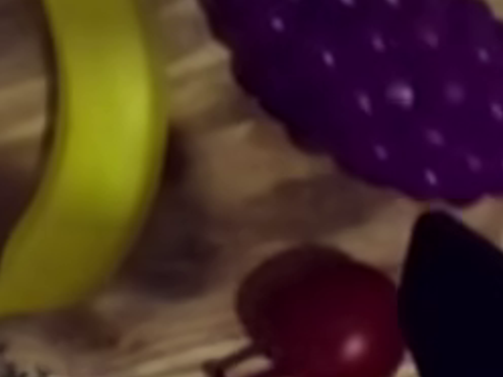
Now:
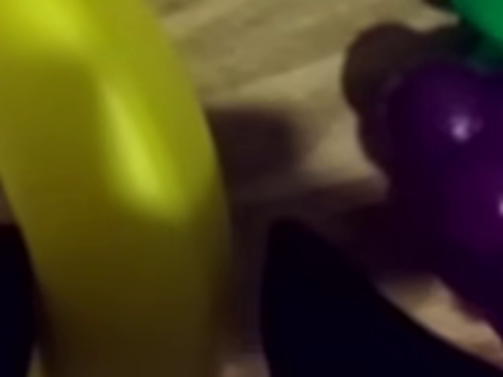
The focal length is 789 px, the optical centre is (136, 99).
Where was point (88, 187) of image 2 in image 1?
[103, 11]
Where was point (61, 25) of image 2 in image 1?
out of view
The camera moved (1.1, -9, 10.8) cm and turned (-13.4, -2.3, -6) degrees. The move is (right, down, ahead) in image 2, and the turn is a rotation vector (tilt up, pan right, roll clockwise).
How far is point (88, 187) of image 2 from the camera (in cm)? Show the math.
In image 1: (103, 11)
Lens distortion: small
With the camera's turn undone = (103, 11) rotated by (13.4, 2.3, 6) degrees = (154, -186)
Parallax in y = -186 − 187 = -373 px
Pixels from centre = -186 − 99 = -285 px
Depth = (focal length × move down − pixels from centre × move ahead) ÷ parallax = (789 × (-9) − (-285) × 10.8) ÷ (-373) = (-7101 − (-3078)) ÷ (-373) = -4023 ÷ (-373) = 10.8 cm
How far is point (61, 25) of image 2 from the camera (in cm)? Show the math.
In image 1: out of view, so can't triangulate
Estimated depth ≈ 10.1 cm
